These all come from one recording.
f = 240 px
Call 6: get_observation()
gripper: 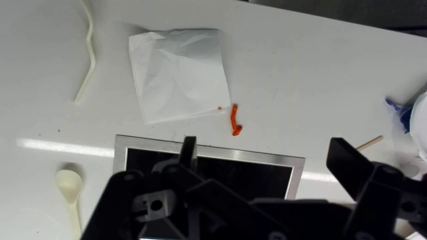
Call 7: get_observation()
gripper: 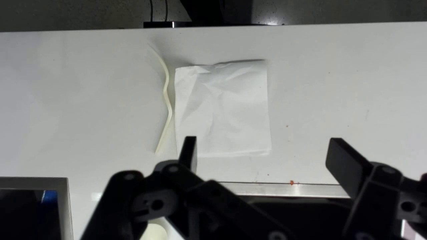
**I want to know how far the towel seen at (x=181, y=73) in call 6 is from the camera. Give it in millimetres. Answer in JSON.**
{"estimate_mm": 333}

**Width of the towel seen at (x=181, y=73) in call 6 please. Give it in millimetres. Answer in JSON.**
{"estimate_mm": 122}

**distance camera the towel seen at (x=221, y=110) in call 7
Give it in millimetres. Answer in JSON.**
{"estimate_mm": 319}

